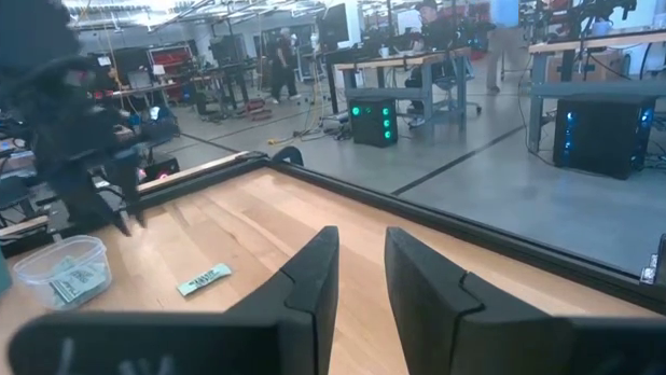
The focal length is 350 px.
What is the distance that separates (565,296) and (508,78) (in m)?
3.952

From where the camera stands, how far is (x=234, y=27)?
4512mm

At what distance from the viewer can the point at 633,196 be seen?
2.105 meters

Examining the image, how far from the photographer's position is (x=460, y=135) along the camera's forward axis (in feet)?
12.142

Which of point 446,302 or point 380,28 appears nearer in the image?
point 446,302

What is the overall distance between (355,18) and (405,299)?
3.644m

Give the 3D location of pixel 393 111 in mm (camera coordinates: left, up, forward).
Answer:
(-621, 778, 3591)

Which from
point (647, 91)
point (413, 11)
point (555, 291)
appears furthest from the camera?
point (413, 11)

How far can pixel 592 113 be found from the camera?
2.476 m

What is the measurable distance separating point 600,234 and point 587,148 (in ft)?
3.378

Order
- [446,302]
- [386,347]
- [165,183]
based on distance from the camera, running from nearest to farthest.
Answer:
[446,302] < [386,347] < [165,183]

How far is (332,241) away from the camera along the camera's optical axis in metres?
0.091

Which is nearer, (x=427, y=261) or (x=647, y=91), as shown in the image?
(x=427, y=261)

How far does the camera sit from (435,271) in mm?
74

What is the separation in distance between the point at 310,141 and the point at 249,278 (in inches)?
153.64

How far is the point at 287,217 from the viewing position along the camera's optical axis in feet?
1.849

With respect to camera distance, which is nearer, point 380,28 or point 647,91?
point 647,91

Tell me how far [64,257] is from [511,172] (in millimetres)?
2814

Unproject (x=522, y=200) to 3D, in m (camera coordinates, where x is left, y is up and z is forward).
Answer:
(-1.218, -0.086, 2.262)

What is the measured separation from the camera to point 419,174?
9.473 feet

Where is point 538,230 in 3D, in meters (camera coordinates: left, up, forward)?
(-1.127, -0.233, 1.926)

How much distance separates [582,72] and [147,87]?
181.01 inches

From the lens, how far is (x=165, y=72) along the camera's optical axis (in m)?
4.347
